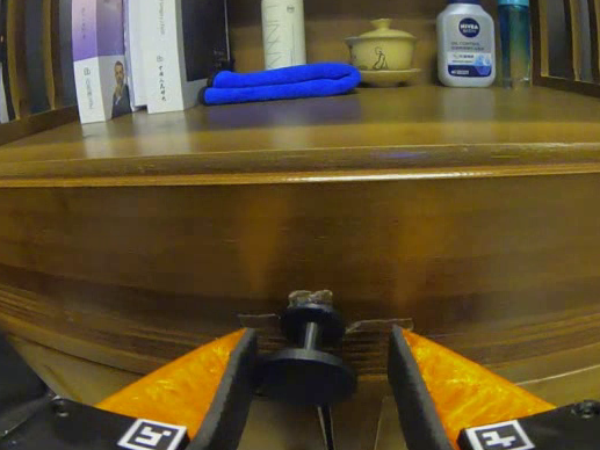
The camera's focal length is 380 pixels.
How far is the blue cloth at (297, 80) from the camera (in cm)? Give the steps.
Actual size: about 13.2 cm
Edge pixels: (206, 88), (361, 76)
Size in pixels = sqrt((361 - 206)^2 + (88 - 76)^2) = 155 px
Distance = focal length * actual size / size in pixels = 380 * 13.2 / 155 = 32.4 cm
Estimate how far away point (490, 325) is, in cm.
15.2
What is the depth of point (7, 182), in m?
0.145
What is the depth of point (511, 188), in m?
0.128
